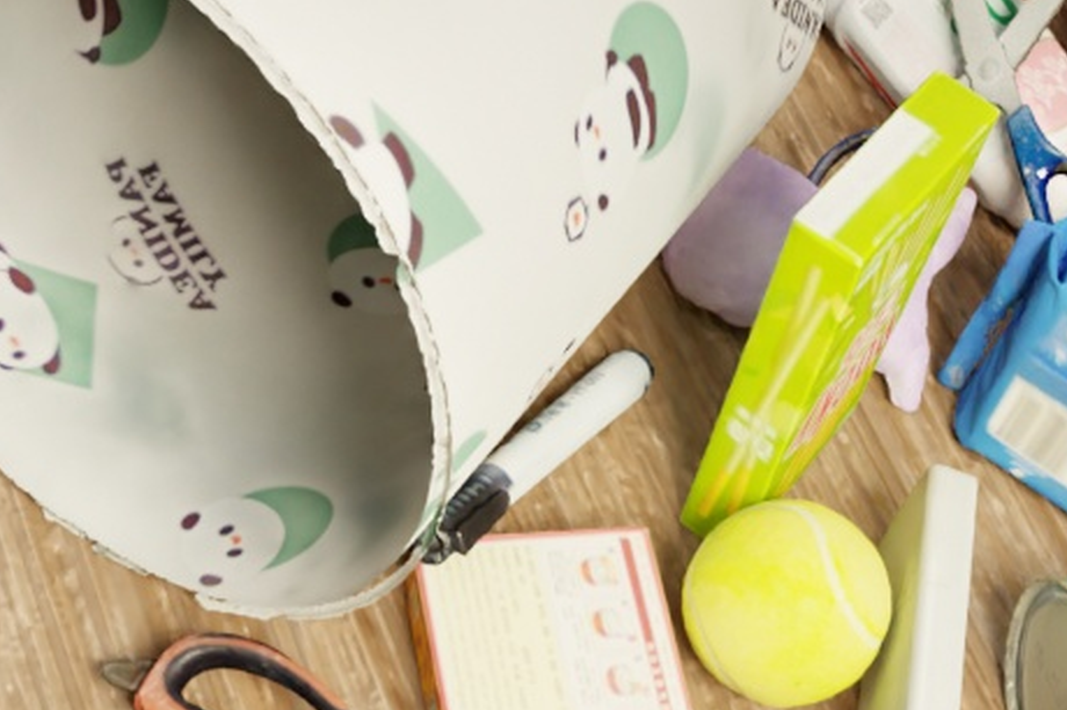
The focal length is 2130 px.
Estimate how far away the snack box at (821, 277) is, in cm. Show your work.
Endpoints: (934, 75), (703, 534)
Physical size ~ 16.2 cm
Size in the image = sqrt((934 - 703)**2 + (534 - 75)**2) = 514 px
Distance = focal length * physical size / size in the image = 2130 * 16.2 / 514 = 67.1 cm
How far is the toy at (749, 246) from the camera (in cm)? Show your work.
Endpoints: (660, 259), (932, 358)
Physical size ~ 10.3 cm
Size in the image = sqrt((932 - 660)**2 + (358 - 259)**2) = 289 px
Distance = focal length * physical size / size in the image = 2130 * 10.3 / 289 = 75.9 cm
